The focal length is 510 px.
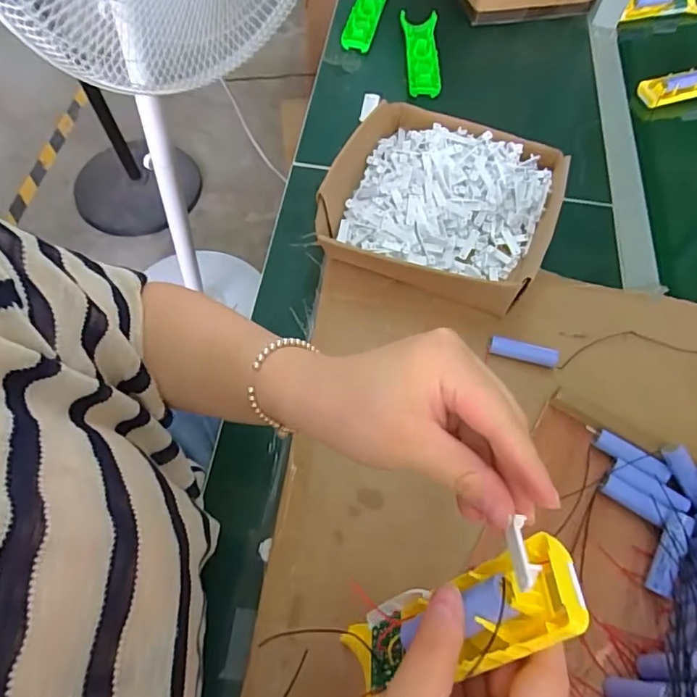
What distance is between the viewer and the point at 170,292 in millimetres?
372

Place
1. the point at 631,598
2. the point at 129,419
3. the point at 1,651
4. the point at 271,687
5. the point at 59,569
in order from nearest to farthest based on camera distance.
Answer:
the point at 1,651, the point at 59,569, the point at 129,419, the point at 271,687, the point at 631,598

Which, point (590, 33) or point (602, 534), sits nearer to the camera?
point (602, 534)

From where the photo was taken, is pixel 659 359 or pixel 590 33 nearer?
pixel 659 359

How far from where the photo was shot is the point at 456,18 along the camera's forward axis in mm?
773

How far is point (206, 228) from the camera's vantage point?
1.509m

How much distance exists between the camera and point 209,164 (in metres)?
1.635

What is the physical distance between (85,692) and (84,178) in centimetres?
157.0

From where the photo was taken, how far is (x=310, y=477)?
0.451 metres

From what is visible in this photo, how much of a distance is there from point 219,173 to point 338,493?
1.422 m

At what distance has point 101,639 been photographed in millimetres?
225

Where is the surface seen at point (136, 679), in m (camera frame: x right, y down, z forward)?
(-0.098, 0.153, 0.234)

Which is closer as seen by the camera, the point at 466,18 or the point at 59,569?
the point at 59,569

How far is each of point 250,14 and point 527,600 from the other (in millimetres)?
689

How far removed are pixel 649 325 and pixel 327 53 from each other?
0.572 metres

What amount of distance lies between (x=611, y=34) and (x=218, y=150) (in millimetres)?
1172

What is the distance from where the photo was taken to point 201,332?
34.3 cm

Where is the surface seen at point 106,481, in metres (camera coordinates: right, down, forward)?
(-0.124, 0.068, 0.260)

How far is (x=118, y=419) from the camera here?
0.323 m

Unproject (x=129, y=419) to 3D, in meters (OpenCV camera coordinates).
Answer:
(-0.143, 0.046, 0.331)

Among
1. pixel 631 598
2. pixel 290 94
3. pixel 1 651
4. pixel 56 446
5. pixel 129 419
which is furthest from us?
pixel 290 94

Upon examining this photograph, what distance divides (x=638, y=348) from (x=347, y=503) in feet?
1.119

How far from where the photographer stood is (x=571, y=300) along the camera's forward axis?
550 millimetres
